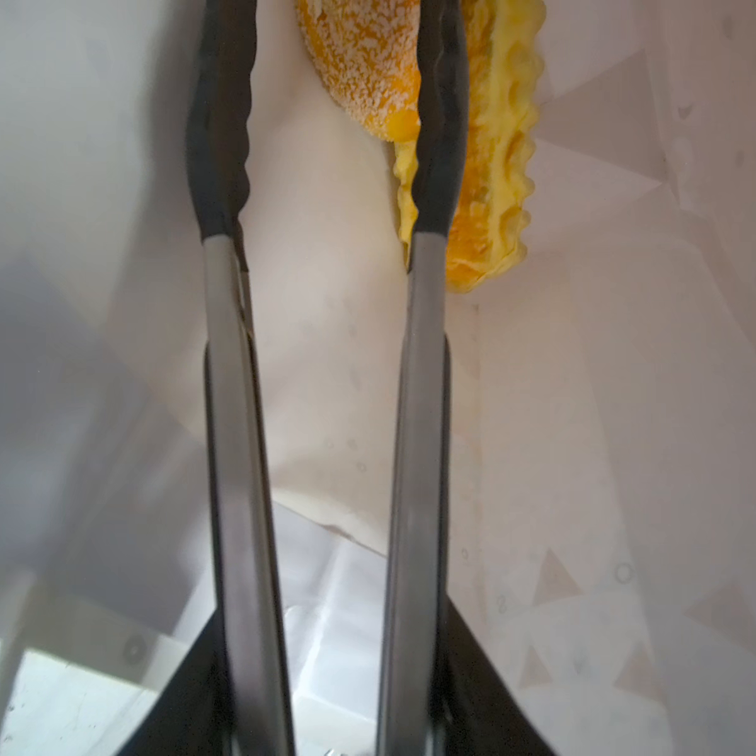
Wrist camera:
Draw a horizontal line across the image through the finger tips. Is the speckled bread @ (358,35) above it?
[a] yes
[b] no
[a]
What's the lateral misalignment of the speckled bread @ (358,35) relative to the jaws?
1.2 cm right
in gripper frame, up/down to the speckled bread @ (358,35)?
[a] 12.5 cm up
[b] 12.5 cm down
[a]
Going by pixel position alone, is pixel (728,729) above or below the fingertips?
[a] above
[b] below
[b]
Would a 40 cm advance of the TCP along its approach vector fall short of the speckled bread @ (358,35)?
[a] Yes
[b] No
[b]
